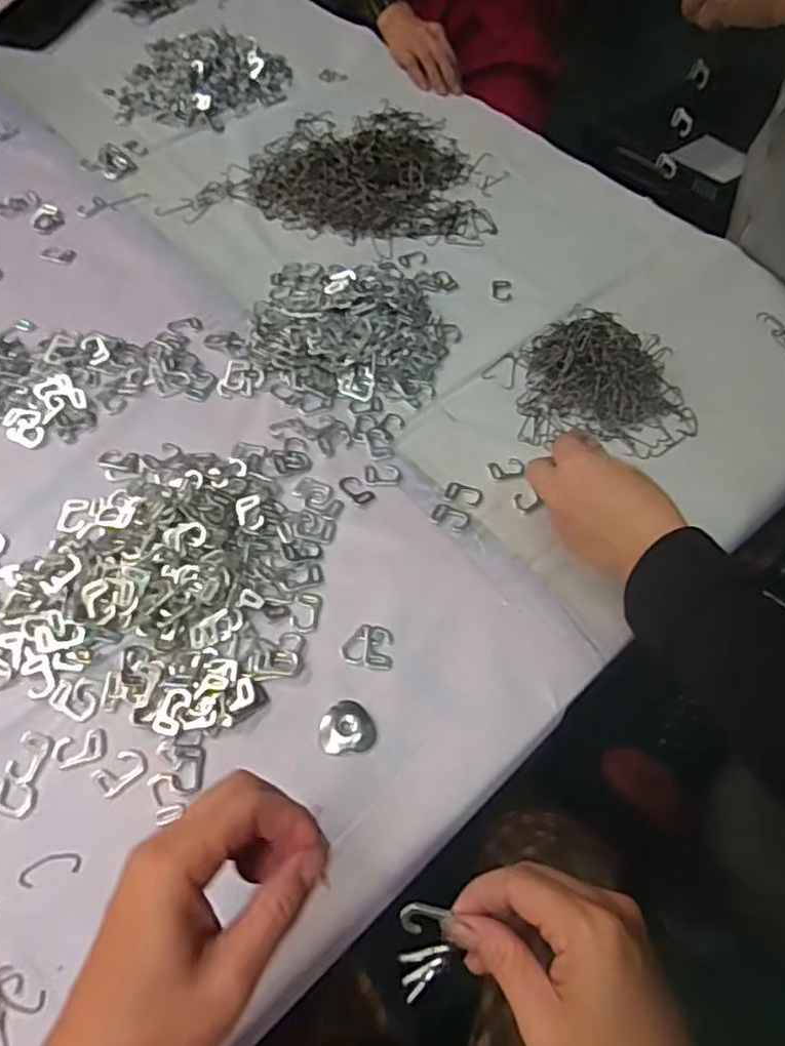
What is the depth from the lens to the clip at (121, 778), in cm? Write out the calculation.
Edge pixels: (100, 789), (143, 753)
Actual size parallel to the image plane ≈ 3.6 cm
Size in pixels = √((143 − 100)² + (789 − 753)²) = 56 px
Focal length ≈ 670 px
Distance from the camera = focal length × actual size / size in pixels = 670 × 3.6 / 56 = 43.1 cm
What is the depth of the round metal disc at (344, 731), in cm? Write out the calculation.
Edge pixels: (318, 729), (376, 729)
Actual size parallel to the image plane ≈ 3.9 cm
Size in pixels = 376 − 318 = 58 px
Distance from the camera = focal length × actual size / size in pixels = 670 × 3.9 / 58 = 45.1 cm
